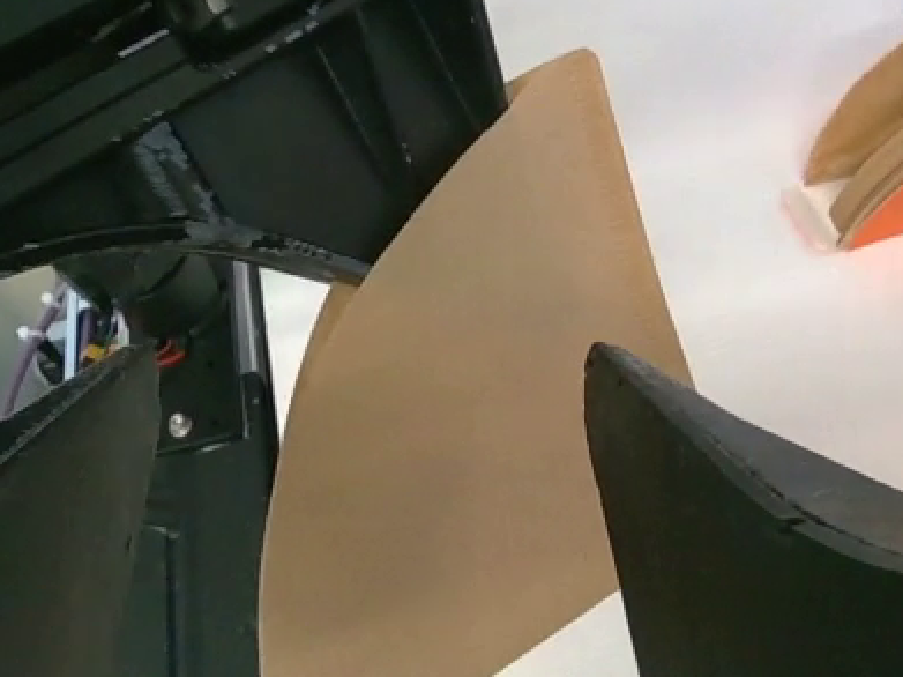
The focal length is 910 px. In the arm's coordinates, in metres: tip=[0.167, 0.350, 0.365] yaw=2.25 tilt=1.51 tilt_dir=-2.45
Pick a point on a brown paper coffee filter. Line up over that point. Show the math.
Brown paper coffee filter: at (435, 523)
Where the gripper would land: (386, 406)
Offset right in the image ≈ 0.005 m
Offset up in the image ≈ -0.014 m
Image right, in the arm's axes = (cos(yaw), sin(yaw)) = (cos(2.25), sin(2.25)) = (-0.628, 0.778)
Image up, in the arm's axes = (-sin(yaw), cos(yaw)) = (-0.778, -0.628)
Move = offset right × image right + offset up × image up = 0.005 × (-0.628, 0.778) + (-0.014) × (-0.778, -0.628) = (0.008, 0.013) m
Goal = tip + move = (0.167, 0.350) + (0.008, 0.013) = (0.175, 0.363) m
Distance to move = √(0.008² + 0.013²) = 0.015 m
Lined up before moving (within 0.02 m)? 0.015 < 0.02, so yes
